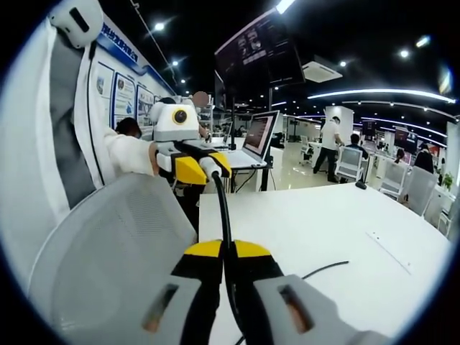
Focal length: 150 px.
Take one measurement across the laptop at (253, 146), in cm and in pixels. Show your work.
Actual size: about 27.4 cm
Edge pixels: (235, 168), (276, 120)
Size in pixels = sqrt((276 - 235)^2 + (168 - 120)^2) = 63 px
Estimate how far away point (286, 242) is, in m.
0.386
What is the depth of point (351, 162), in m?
2.047
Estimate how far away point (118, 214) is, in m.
0.190
